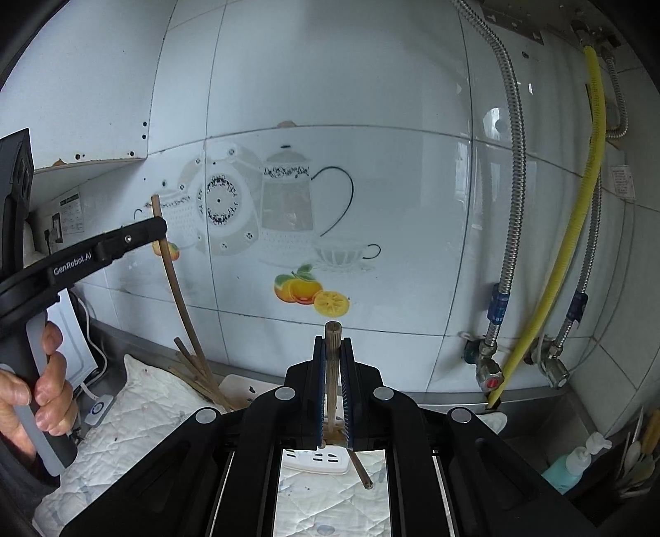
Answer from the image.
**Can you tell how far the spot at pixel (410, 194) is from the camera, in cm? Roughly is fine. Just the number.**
26

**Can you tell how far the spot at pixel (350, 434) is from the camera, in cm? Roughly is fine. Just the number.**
7

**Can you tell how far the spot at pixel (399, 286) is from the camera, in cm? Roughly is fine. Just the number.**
30

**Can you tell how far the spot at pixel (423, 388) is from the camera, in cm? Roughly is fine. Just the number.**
35

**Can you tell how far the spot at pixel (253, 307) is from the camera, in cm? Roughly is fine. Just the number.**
35

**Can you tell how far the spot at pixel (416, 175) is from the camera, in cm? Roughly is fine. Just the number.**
25

